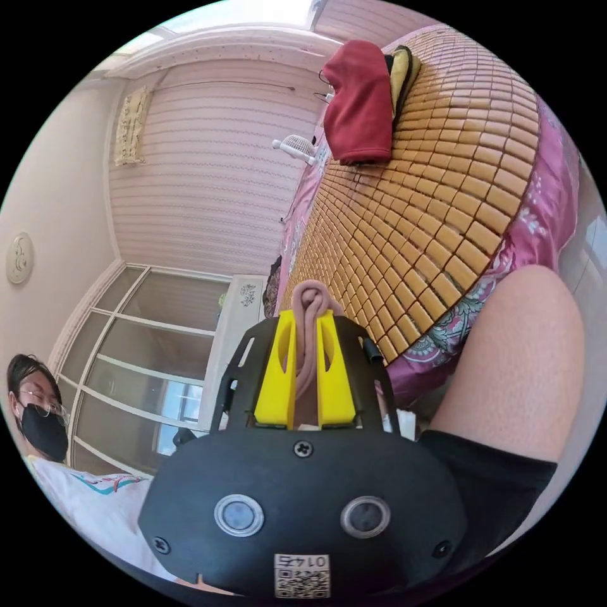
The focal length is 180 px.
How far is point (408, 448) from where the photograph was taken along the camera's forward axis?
0.04 meters

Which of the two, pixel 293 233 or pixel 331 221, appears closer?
pixel 331 221

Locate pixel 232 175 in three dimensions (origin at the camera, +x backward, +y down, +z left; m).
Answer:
(-1.370, -1.341, 0.725)

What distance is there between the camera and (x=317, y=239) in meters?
0.65

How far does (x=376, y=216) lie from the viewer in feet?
0.96

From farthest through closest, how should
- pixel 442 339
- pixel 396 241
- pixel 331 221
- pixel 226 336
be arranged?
pixel 226 336 → pixel 331 221 → pixel 396 241 → pixel 442 339

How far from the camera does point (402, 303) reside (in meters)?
0.22

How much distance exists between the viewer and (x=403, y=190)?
0.724 ft

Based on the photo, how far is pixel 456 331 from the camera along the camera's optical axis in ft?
0.53

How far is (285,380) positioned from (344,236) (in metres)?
0.42

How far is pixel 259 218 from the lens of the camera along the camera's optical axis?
1.75m

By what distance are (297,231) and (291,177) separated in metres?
0.94

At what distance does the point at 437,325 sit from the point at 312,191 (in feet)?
3.16

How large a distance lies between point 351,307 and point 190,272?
2315 millimetres

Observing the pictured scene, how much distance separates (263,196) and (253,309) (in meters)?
1.24

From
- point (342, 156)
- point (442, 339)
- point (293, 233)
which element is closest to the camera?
point (442, 339)

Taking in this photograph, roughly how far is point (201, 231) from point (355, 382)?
7.234ft

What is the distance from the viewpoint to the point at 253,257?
207.5 centimetres

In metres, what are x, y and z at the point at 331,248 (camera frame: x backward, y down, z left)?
(-0.512, -0.189, -0.078)

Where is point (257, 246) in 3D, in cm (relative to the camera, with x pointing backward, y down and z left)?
(-198.7, -75.9, 57.7)

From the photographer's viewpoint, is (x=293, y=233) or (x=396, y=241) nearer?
(x=396, y=241)

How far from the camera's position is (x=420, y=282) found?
194 mm

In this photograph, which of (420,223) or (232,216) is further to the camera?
(232,216)
